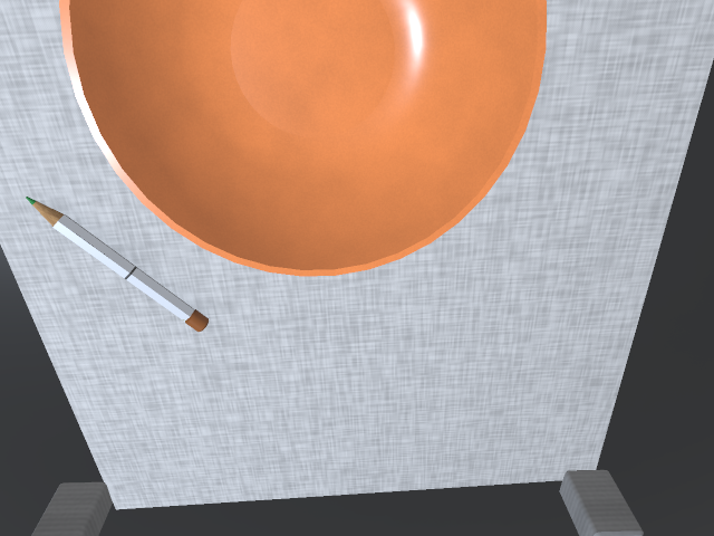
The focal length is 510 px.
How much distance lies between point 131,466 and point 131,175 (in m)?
0.23

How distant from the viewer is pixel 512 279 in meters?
0.27

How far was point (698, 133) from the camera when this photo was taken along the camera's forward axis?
237 mm

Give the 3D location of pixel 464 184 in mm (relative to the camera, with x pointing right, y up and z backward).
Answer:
(43, 33, -202)

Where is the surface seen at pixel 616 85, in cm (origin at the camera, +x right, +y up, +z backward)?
(11.4, 8.0, -22.4)

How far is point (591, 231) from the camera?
0.851 ft

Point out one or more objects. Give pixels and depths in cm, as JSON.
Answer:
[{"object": "bowl", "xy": [307, 117], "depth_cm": 22.0}, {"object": "pencil", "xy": [122, 266], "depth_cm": 24.7}]

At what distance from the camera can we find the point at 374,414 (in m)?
0.32

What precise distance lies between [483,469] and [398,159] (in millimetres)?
233

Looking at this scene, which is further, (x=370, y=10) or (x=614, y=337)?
(x=614, y=337)

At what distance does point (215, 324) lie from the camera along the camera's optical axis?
276mm

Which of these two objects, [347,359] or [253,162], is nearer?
[253,162]

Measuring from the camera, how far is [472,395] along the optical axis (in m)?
0.31

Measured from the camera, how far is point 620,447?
34.1 cm

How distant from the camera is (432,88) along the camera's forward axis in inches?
8.30

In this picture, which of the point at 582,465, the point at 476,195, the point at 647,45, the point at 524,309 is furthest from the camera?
the point at 582,465

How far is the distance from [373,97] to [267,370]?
6.45 inches

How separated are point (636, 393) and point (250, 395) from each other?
0.24m
